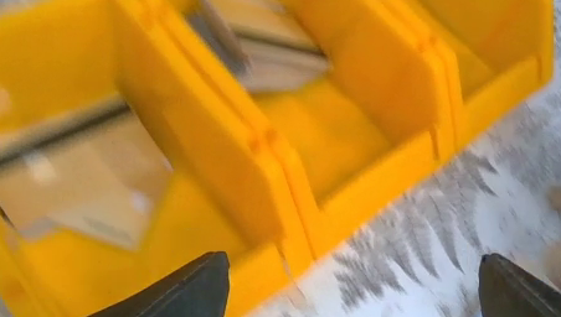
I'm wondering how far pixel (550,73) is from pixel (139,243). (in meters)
0.303 m.
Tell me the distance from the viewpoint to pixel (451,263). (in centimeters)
32.4 cm.
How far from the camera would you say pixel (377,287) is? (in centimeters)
30.8 cm.
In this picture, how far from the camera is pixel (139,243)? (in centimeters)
29.9 cm.
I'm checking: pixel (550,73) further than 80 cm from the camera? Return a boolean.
False
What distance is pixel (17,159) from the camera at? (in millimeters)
308 mm.
